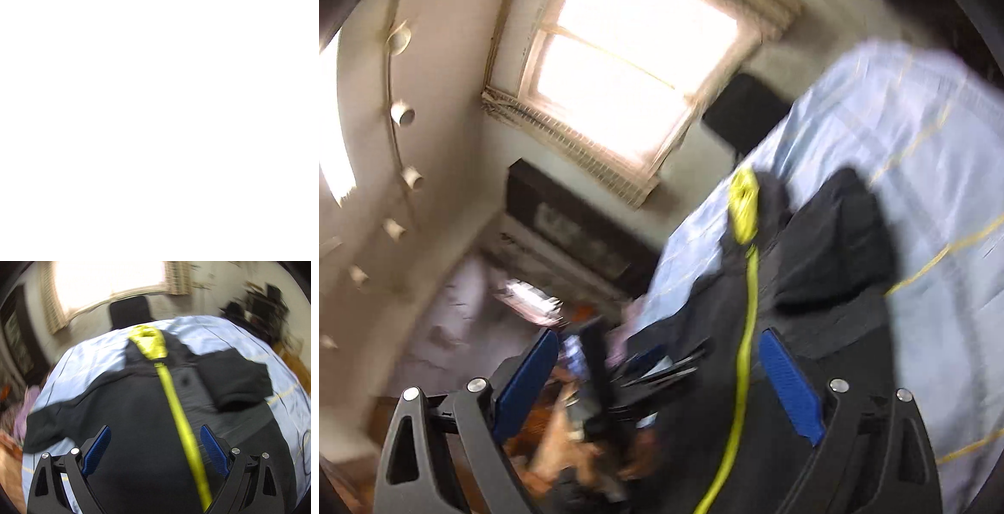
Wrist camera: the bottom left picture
Tell me the distance from the viewpoint to the surface at (166, 412). Measure in millimetres. No need to be exact. Number only.
197

What's the depth to the black jacket at pixel (136, 417)? Measure in millimetres. No need to be exact. Number only.
193

Can you measure the yellow-green zipper strip at pixel (175, 401) to the black jacket at pixel (136, 417)? Measure in millimetres. No need to be exact. Number only.
73

Which is farther from the spot the photo was taken from, the yellow-green zipper strip at pixel (175, 401) or the pale blue bedsheet at pixel (87, 354)?
pale blue bedsheet

does the surface at (118, 386) sit closer to the lens than the surface at (218, 426) does
(yes/no)
No

What's the depth of the surface at (153, 314) in this frame? Measure in millimetres. No need to be exact. Number only.
1108

camera to the surface at (142, 411) distance pls
Measure in millimetres. No need to be exact. Number only.
199

